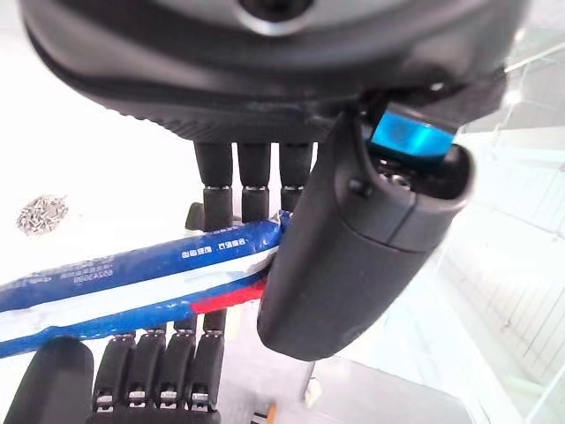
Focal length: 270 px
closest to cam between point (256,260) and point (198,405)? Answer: point (256,260)
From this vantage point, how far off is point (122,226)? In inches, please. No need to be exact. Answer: 17 inches
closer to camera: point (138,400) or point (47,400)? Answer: point (47,400)
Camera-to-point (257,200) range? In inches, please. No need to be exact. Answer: 5 inches
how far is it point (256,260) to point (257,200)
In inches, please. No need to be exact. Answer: 2 inches
